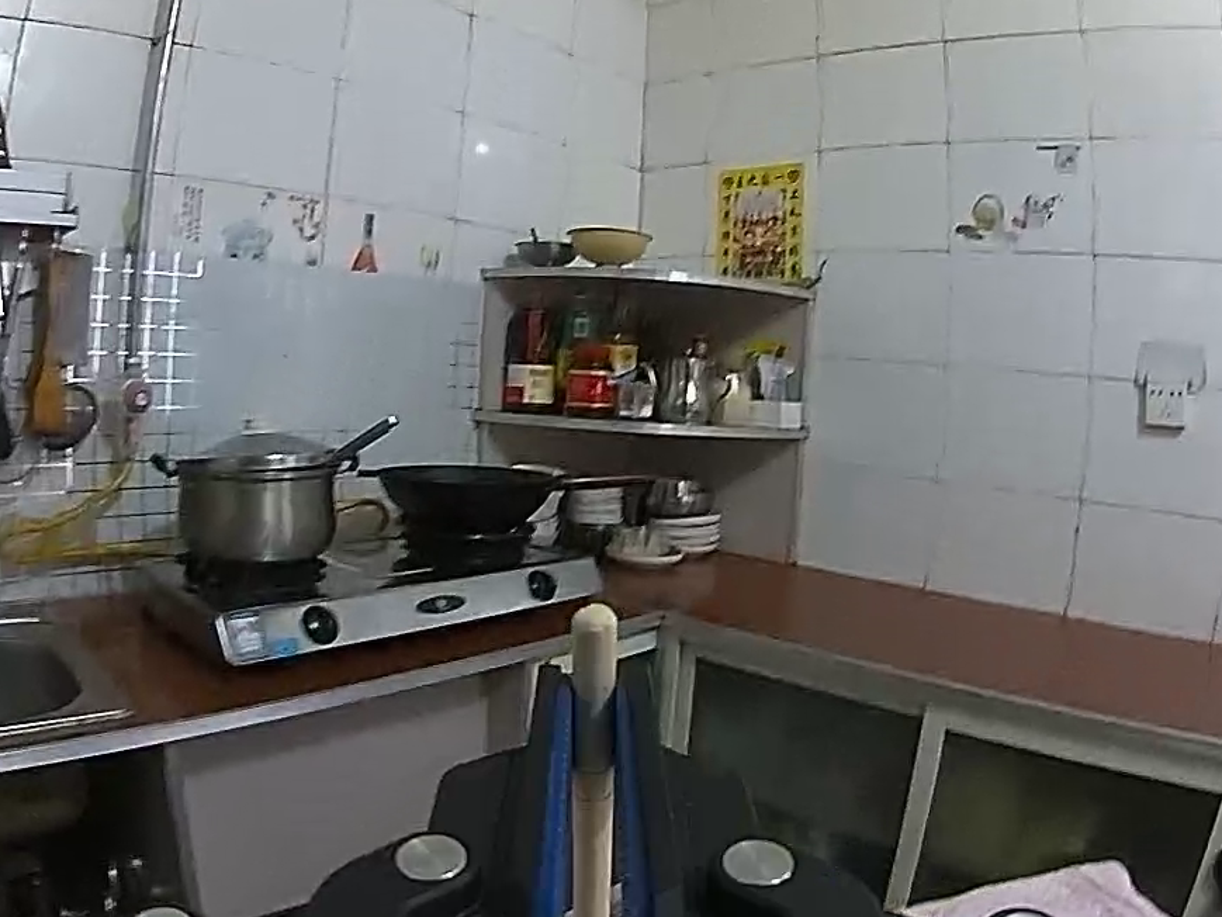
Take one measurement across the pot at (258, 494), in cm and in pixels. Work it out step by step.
True size ≈ 18.3 cm
Edge pixels: (274, 434), (290, 562)
Size in the image = √((290 − 274)² + (562 − 434)²) = 129 px
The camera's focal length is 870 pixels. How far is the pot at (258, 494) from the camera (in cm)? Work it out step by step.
Depth = focal length × true size / size in the image = 870 × 18.3 / 129 = 123.4 cm
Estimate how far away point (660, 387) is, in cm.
191.3
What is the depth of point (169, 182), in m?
1.33
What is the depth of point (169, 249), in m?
1.35
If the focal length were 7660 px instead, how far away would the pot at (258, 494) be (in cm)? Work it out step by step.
Depth = focal length × true size / size in the image = 7660 × 18.3 / 129 = 1086.7 cm
